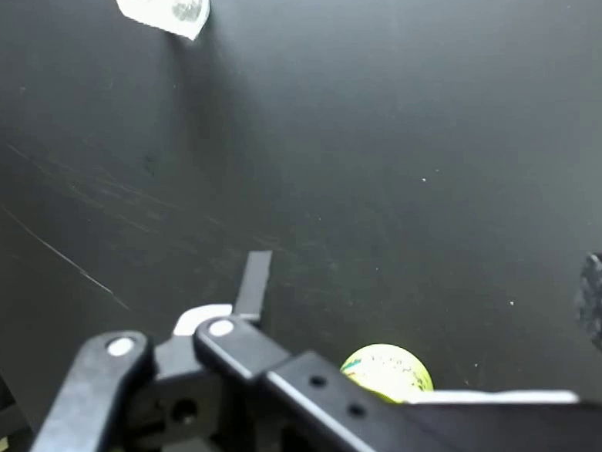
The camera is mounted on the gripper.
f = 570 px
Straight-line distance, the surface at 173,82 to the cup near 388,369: 32 cm.
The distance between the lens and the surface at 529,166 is 43 cm.
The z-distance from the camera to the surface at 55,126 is 56 cm.
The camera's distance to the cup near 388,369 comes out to 43 cm.
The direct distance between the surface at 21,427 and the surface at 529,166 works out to 89 cm.
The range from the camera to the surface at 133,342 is 11 cm.
